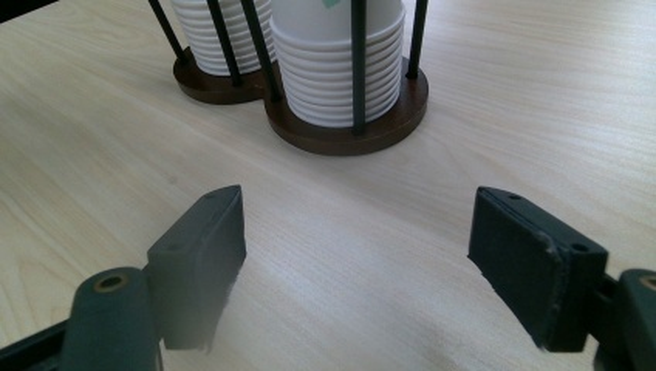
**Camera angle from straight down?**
40 deg.

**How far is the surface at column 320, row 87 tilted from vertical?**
1 deg.

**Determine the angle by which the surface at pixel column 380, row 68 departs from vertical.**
0 deg.

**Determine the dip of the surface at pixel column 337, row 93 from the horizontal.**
90 deg.

